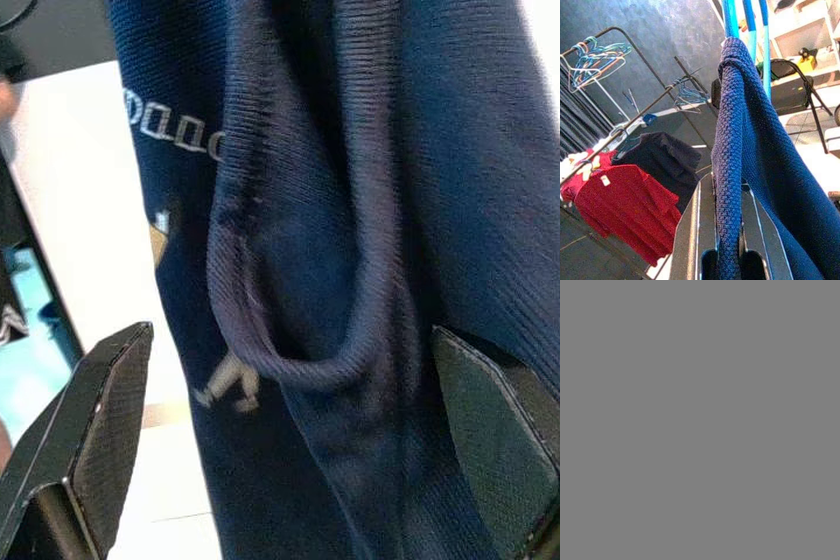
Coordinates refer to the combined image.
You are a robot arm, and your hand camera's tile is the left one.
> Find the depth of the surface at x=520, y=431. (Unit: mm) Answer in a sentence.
I'd say 78 millimetres.
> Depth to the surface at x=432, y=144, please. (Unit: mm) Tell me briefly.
Approximately 97 millimetres.
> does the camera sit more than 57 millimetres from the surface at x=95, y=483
Yep.
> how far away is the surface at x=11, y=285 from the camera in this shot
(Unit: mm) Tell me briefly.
Approximately 920 millimetres.
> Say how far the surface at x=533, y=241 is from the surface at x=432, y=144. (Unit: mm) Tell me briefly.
Somewhere around 28 millimetres.
